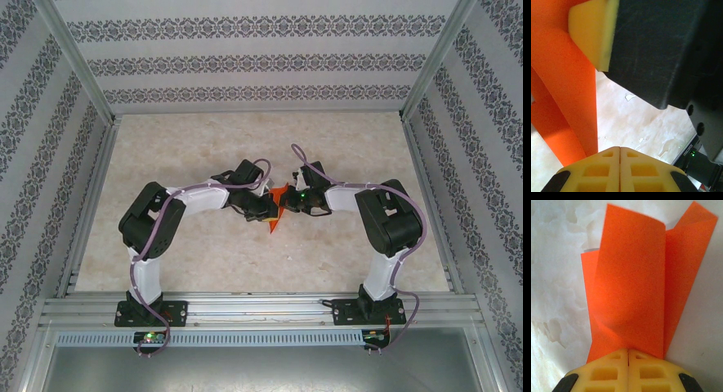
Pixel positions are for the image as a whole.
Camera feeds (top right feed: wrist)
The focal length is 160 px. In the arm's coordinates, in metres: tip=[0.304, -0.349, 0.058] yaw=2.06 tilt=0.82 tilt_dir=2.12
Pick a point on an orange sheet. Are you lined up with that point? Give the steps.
Orange sheet: at (561, 80)
Going straight down, the gripper lands at: (585, 131)
Error right in the image ≈ -0.011 m
Error up in the image ≈ 0.040 m
Image right, in the arm's axes = (cos(yaw), sin(yaw)) = (cos(2.06), sin(2.06)) = (-0.470, 0.883)
Image up, in the arm's axes = (-sin(yaw), cos(yaw)) = (-0.883, -0.470)
Move = error right · image right + error up · image up = -0.011 · (-0.470, 0.883) + 0.040 · (-0.883, -0.470) = (-0.030, -0.029) m
Goal = tip + move = (0.304, -0.349) + (-0.030, -0.029) = (0.274, -0.378) m
Distance to move = √((-0.030)² + (-0.029)²) = 0.042 m
Lined up (within 0.02 m)? 0.042 ≥ 0.02, so no
